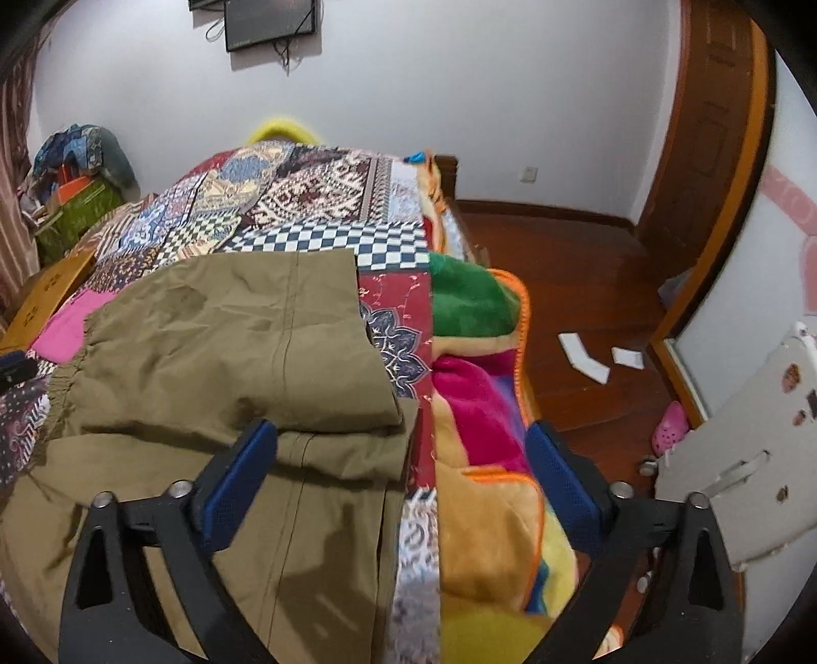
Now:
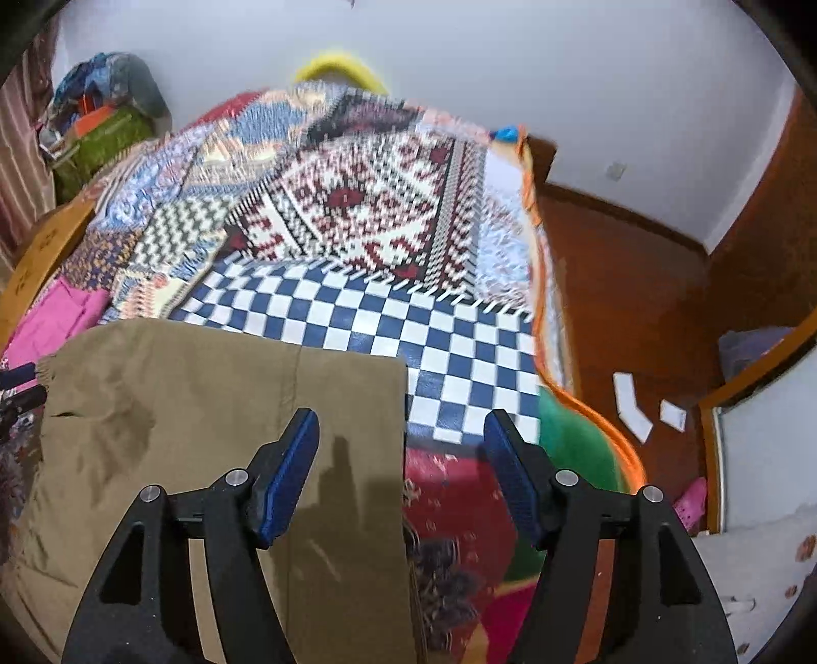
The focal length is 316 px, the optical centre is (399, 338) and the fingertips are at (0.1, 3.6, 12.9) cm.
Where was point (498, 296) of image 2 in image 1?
[401, 219]
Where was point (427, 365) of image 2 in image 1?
[363, 245]
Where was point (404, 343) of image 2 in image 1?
[349, 240]
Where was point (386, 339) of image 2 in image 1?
[340, 240]
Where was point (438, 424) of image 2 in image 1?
[373, 262]
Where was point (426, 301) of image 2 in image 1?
[360, 225]
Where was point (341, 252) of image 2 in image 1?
[311, 215]
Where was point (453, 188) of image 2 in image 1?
[371, 181]
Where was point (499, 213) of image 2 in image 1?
[401, 189]
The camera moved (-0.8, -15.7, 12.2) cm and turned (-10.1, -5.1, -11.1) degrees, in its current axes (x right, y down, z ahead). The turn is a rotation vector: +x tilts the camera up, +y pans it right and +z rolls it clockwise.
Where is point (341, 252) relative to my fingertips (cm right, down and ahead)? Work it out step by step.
Same point in image 1: (311, 215)
Lens distortion: too large to triangulate
Depth ≈ 24.1 cm
Right of the camera ≈ -4.6 cm
Down from the camera ≈ -6.9 cm
Offset = (right, down, depth) - fingertips = (-4.6, -6.9, 24.1) - (0.1, 3.6, 12.9) = (-4.7, -10.5, 11.2) cm
Would the fingertips close on that exact spot? no
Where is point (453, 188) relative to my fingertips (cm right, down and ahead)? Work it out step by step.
Same point in image 1: (371, 181)
Lens distortion: too large to triangulate
Depth ≈ 29.7 cm
Right of the camera ≈ 5.6 cm
Down from the camera ≈ -15.5 cm
Offset = (right, down, depth) - fingertips = (5.6, -15.5, 29.7) - (0.1, 3.6, 12.9) = (5.5, -19.1, 16.8) cm
Would the fingertips close on that exact spot? no
